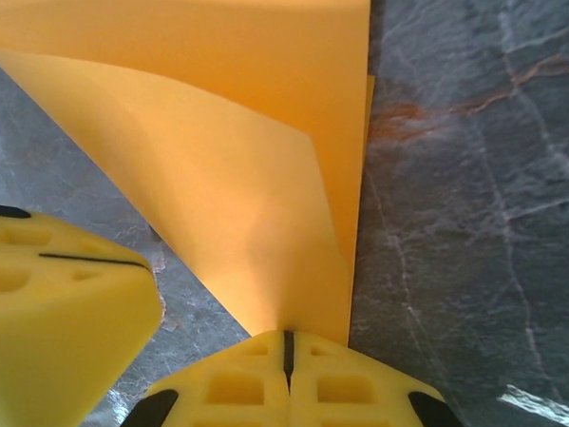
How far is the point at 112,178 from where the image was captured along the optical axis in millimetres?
110

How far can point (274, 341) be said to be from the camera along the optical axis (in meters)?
0.083

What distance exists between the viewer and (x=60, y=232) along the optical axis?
8.9 cm

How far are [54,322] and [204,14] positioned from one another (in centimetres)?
6.2

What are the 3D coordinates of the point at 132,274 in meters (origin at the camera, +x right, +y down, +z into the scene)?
(-0.032, 0.013, 0.080)

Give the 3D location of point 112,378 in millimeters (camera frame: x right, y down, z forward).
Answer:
(-35, 34, 77)

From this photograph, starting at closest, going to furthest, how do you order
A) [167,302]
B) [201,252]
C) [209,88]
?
[209,88], [201,252], [167,302]

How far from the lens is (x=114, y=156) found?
4.11 inches

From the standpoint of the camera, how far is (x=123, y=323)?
7.8 centimetres

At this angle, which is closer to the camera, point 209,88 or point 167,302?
point 209,88

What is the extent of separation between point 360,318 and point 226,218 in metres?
0.037

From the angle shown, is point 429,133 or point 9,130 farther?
point 9,130

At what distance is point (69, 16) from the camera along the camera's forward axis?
92mm

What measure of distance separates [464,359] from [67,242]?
88 mm

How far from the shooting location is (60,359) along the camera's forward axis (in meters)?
0.066

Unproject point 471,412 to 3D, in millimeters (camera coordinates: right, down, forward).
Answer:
(37, 40, 73)

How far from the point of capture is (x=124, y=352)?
7.9cm

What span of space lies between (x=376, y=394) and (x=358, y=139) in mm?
45

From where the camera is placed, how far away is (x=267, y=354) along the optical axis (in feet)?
0.253

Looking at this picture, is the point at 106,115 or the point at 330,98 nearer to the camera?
the point at 330,98

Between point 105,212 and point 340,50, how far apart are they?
92 millimetres

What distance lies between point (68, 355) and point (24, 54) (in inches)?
3.43

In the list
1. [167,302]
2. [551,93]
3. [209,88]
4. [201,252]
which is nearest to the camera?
[551,93]
